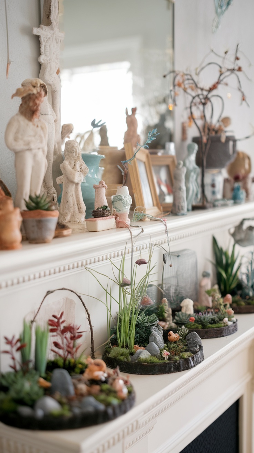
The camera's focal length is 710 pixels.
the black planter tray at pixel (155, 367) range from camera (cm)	142
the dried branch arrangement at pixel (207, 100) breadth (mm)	229
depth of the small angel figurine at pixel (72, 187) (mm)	1430
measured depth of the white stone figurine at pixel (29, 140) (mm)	1302
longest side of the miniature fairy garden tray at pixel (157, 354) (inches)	8
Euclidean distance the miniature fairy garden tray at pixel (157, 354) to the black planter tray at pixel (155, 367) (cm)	5
